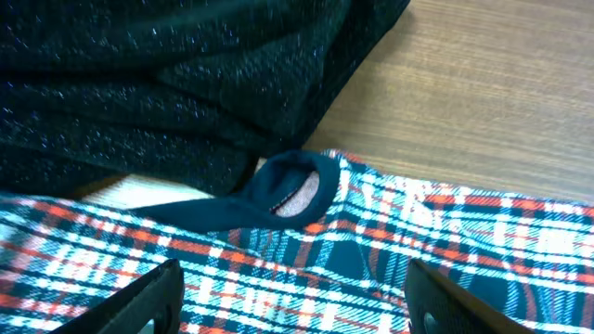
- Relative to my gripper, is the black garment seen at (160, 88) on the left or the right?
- Pretty sure it's left.
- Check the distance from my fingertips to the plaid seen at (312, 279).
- 7.7cm in a straight line.
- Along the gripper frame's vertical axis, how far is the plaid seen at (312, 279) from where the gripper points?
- It's 5.7cm down.
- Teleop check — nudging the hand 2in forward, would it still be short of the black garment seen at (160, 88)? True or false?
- true
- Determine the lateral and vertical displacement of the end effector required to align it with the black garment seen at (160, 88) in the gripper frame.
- Move 6.6cm to the left and 4.3cm up.
